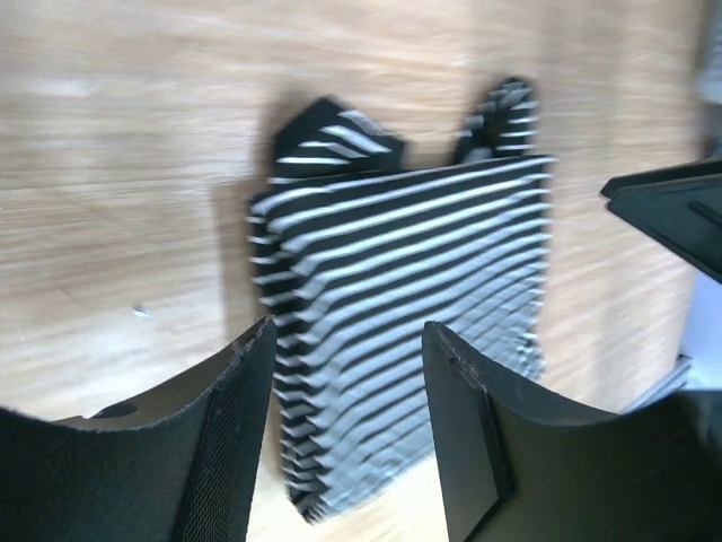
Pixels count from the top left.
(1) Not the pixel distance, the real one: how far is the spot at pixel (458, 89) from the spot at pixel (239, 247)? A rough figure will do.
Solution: approximately 156 mm
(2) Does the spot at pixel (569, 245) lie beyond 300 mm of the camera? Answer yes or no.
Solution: yes
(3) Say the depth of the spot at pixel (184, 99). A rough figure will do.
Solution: approximately 169 mm
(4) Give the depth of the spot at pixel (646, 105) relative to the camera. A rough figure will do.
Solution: approximately 401 mm
